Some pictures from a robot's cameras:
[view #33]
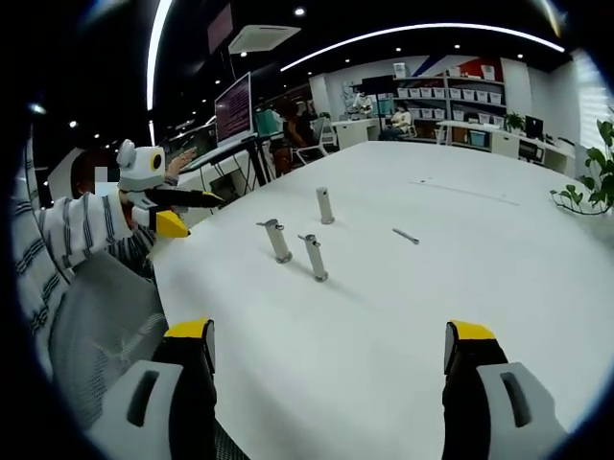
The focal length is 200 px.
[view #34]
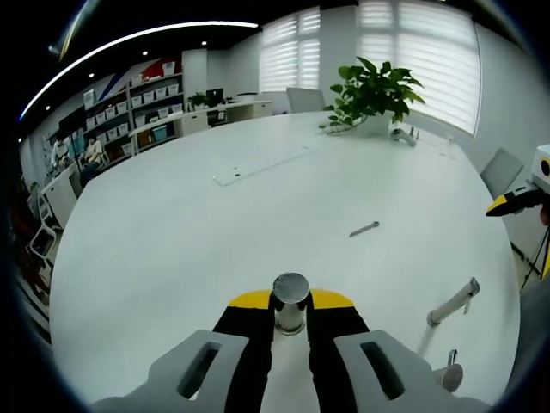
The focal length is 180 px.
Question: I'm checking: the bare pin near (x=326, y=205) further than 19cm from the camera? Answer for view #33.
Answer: Yes.

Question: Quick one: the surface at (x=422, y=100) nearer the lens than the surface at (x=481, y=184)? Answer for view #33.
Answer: No.

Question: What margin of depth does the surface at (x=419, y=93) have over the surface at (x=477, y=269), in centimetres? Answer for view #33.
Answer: 347.2

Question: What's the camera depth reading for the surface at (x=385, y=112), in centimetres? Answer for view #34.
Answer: 58.1

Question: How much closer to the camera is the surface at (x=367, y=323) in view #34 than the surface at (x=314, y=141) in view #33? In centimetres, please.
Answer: 219.4

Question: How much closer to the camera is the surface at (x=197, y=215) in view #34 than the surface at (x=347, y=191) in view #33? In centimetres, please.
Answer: 23.7

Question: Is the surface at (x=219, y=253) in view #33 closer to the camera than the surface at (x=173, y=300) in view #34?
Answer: No.

